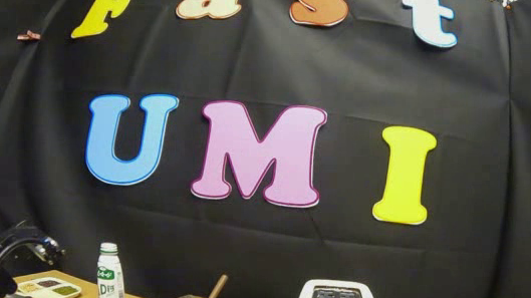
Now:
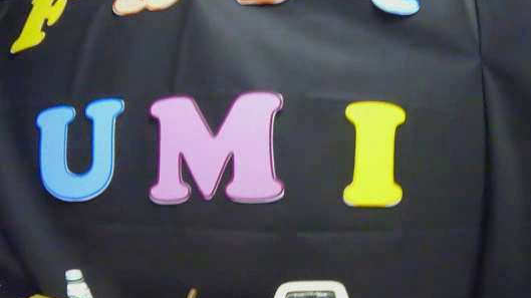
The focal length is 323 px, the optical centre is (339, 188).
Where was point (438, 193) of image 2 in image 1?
[460, 216]
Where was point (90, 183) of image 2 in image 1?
[135, 169]
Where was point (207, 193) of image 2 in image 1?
[246, 193]
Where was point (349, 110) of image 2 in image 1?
[386, 133]
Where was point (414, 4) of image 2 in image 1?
[452, 39]
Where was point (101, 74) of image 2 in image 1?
[159, 71]
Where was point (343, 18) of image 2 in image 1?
[387, 46]
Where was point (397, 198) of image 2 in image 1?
[423, 217]
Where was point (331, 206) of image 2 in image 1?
[361, 218]
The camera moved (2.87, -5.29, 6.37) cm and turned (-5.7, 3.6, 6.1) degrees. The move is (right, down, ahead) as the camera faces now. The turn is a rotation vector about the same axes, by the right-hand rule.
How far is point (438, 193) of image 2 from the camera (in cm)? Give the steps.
Match in image 1: (460, 216)
Lens distortion: too large to triangulate
Depth by eye ≈ 90.1 cm
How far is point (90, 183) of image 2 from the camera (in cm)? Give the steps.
Match in image 1: (135, 169)
Lens distortion: too large to triangulate
Depth by eye ≈ 72.1 cm
